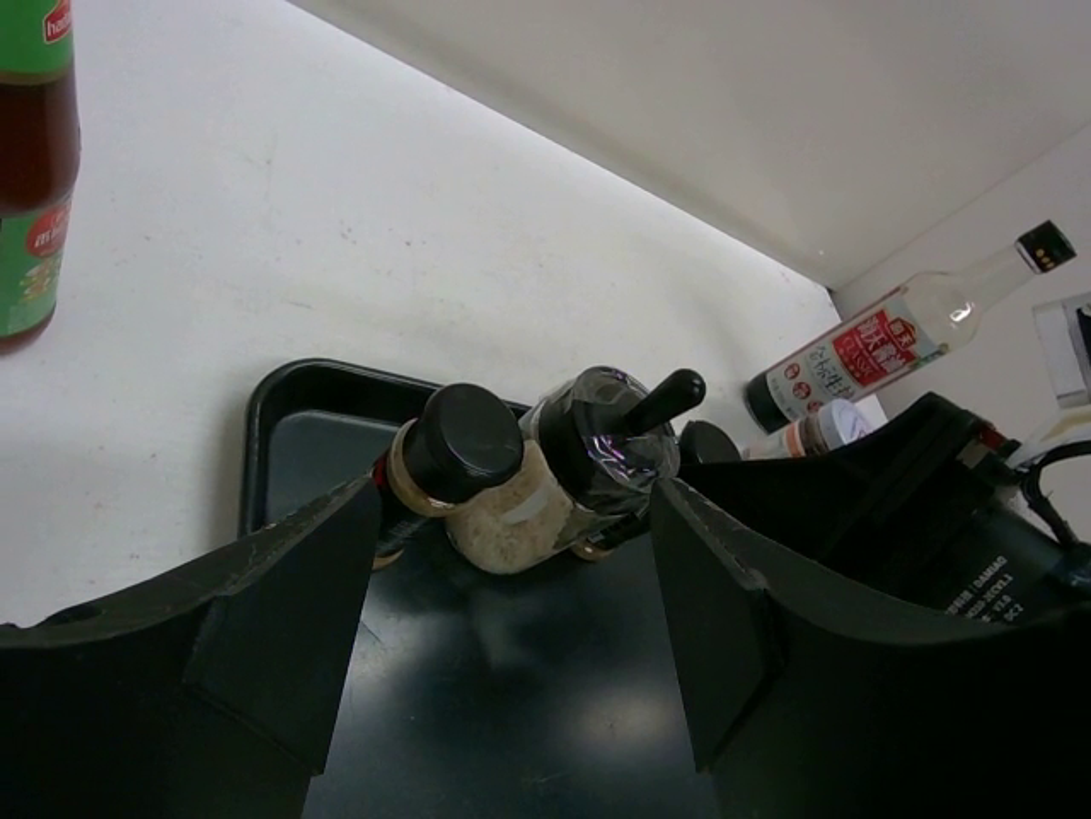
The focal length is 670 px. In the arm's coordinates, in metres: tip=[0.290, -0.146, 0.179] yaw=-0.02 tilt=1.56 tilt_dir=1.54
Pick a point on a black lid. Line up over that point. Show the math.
Black lid: at (464, 444)
Spot straight below the gripper: (266, 678)
Offset right in the picture ≈ 0.020 m
Offset up in the picture ≈ 0.056 m
Picture right, in the arm's axes = (cos(yaw), sin(yaw)) = (cos(-0.02), sin(-0.02)) = (1.000, -0.020)
Picture up, in the arm's axes = (-sin(yaw), cos(yaw)) = (0.020, 1.000)
Move = offset right · picture right + offset up · picture up = 0.020 · (1.000, -0.020) + 0.056 · (0.020, 1.000) = (0.021, 0.056) m
New position = tip + move = (0.290, -0.146) + (0.021, 0.056) = (0.311, -0.090) m
Length of the move = √(0.021² + 0.056²) = 0.060 m
Lined up before moving (within 0.02 m)? 0.060 ≥ 0.02, so no
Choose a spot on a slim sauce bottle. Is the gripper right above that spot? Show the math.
Slim sauce bottle: at (40, 123)
Spot straight below the gripper: (266, 678)
Offset right in the picture ≈ -0.127 m
Offset up in the picture ≈ 0.098 m
Picture right, in the arm's axes = (cos(yaw), sin(yaw)) = (cos(-0.02), sin(-0.02)) = (1.000, -0.020)
Picture up, in the arm's axes = (-sin(yaw), cos(yaw)) = (0.020, 1.000)
Move = offset right · picture right + offset up · picture up = -0.127 · (1.000, -0.020) + 0.098 · (0.020, 1.000) = (-0.125, 0.101) m
New position = tip + move = (0.290, -0.146) + (-0.125, 0.101) = (0.165, -0.045) m
Length of the move = √((-0.125)² + 0.101²) = 0.161 m
Lined up (within 0.02 m)? 0.161 ≥ 0.02, so no
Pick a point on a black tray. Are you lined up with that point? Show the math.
Black tray: at (505, 698)
Spot straight below the gripper: (266, 678)
Offset right in the picture ≈ 0.111 m
Offset up in the picture ≈ 0.011 m, ignoring height (the point only appears below the landing spot because of the viewpoint)
Picture right, in the arm's axes = (cos(yaw), sin(yaw)) = (cos(-0.02), sin(-0.02)) = (1.000, -0.020)
Picture up, in the arm's axes = (-sin(yaw), cos(yaw)) = (0.020, 1.000)
Move = offset right · picture right + offset up · picture up = 0.111 · (1.000, -0.020) + 0.011 · (0.020, 1.000) = (0.111, 0.009) m
New position = tip + move = (0.290, -0.146) + (0.111, 0.009) = (0.401, -0.137) m
Length of the move = √(0.111² + 0.009²) = 0.111 m
Lined up (within 0.02 m)? 0.111 ≥ 0.02, so no
